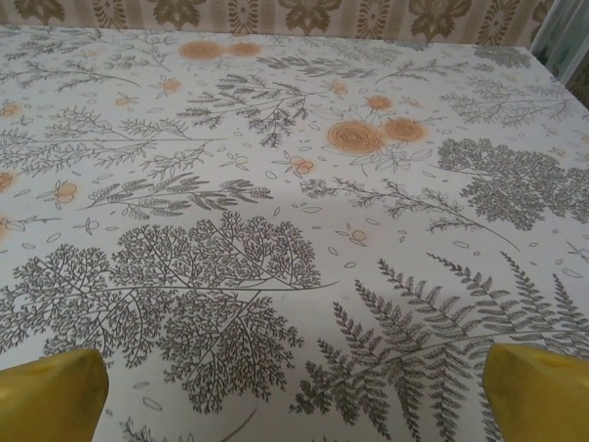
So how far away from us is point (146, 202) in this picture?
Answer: 22.4 centimetres
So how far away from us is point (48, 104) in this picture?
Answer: 28.3 centimetres
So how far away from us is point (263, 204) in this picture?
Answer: 22.9 centimetres
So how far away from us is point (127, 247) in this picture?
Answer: 20.2 centimetres
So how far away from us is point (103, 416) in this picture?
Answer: 14.7 centimetres
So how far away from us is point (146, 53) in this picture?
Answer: 34.5 centimetres
